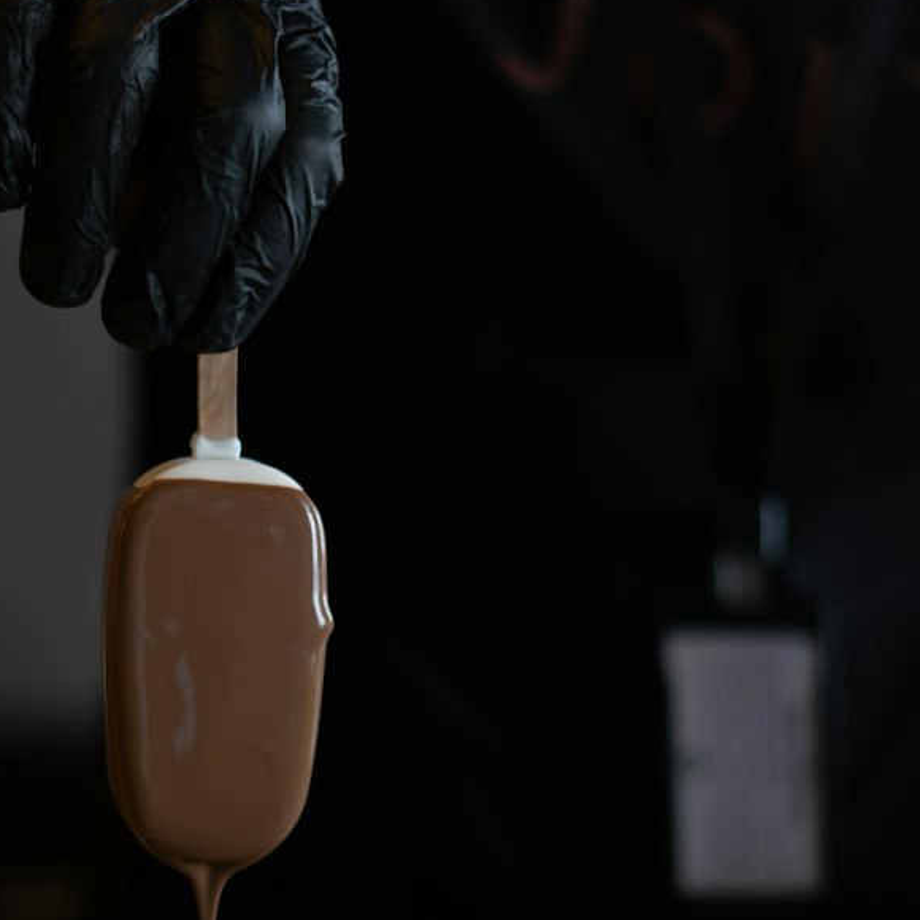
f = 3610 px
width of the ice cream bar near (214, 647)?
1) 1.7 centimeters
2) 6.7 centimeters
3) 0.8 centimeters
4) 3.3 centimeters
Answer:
2
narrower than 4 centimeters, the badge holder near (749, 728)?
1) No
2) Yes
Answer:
1
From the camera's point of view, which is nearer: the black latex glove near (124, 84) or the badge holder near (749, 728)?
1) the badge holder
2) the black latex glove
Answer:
2
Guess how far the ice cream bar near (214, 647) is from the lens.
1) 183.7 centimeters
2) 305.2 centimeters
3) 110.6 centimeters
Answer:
3
